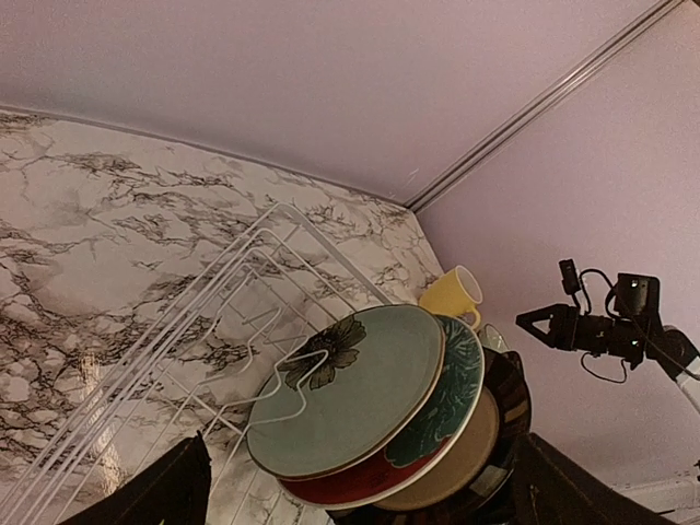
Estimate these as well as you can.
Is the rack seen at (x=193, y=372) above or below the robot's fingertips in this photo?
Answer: In the photo, the rack seen at (x=193, y=372) is above the robot's fingertips.
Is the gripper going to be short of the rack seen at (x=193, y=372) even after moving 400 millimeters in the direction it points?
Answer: no
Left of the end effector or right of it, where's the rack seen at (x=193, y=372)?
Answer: For the rack seen at (x=193, y=372), it's left.
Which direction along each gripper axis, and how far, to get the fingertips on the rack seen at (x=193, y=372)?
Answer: It's 161 millimeters left, 140 millimeters down and 193 millimeters forward in the gripper's frame.
